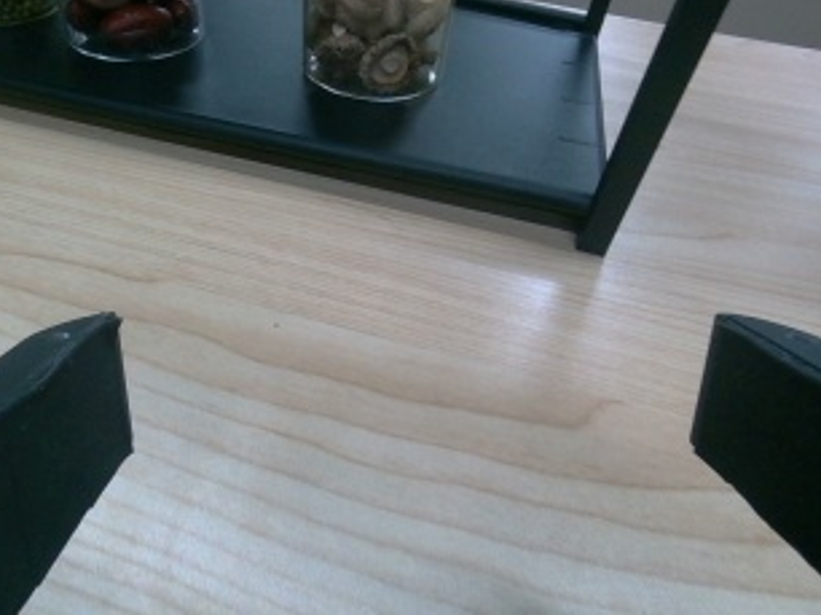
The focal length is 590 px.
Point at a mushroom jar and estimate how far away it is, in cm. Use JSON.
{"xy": [379, 12], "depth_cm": 23.1}
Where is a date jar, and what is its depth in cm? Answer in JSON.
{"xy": [130, 9], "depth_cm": 25.1}
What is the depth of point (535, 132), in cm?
24.3
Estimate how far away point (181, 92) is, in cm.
24.3
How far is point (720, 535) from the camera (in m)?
0.132
